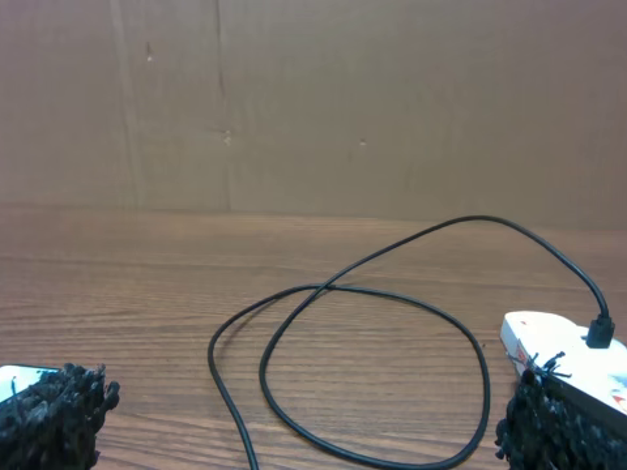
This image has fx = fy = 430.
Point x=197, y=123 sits 23.7 in from the camera.
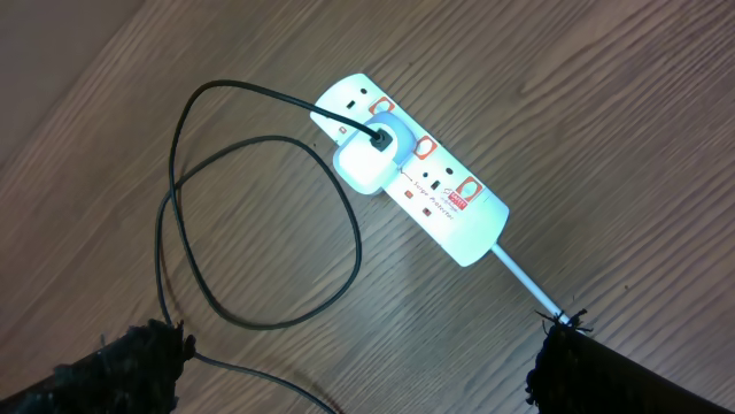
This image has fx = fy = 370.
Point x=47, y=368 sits 17.2 in from the camera.
